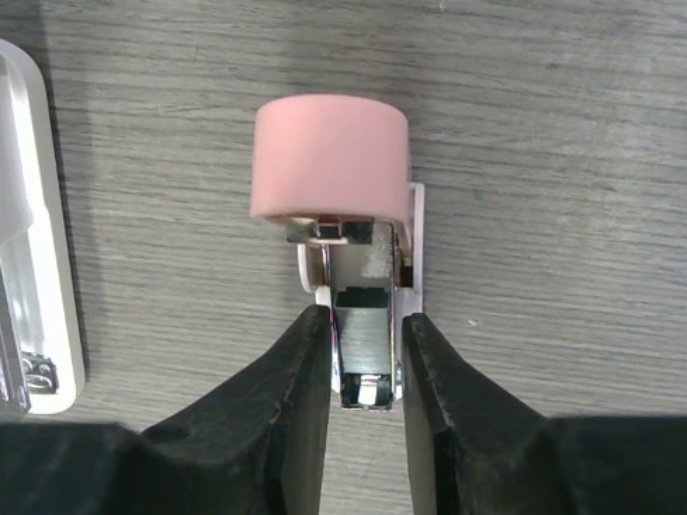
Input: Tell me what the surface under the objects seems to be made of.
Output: It seems to be wood or a wood-look laminate, with a grey grain.
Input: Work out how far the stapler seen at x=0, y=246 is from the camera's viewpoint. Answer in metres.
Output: 0.147 m
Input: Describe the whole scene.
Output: A small stapler with a pink top and pale sides sits on a grey wood-grain surface, with its shiny metal channel showing. Two dark gripper fingers reach in from the bottom edge, on either side of its lower end. Part of a white, rounded object with metallic bits is visible at the left edge.
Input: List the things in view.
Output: Pink stapler, dark gripper fingers, partly visible white object, grey wood-grain surface
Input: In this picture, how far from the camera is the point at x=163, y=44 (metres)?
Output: 0.141 m
